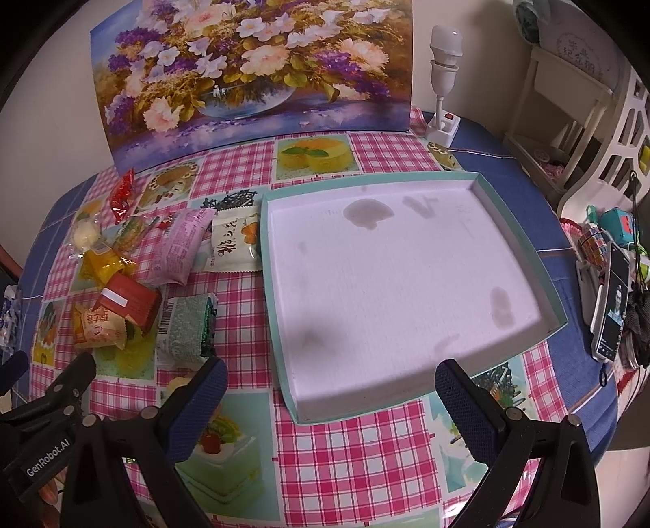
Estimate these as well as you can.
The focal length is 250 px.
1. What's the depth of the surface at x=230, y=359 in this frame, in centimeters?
20.1 centimeters
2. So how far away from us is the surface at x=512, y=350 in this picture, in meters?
0.193 meters
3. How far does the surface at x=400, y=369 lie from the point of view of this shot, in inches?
7.6 inches
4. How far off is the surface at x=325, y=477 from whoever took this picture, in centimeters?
15.0 centimeters
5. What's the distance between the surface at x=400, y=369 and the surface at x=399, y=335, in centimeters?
3.0 centimeters
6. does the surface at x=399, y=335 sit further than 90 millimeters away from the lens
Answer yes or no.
yes
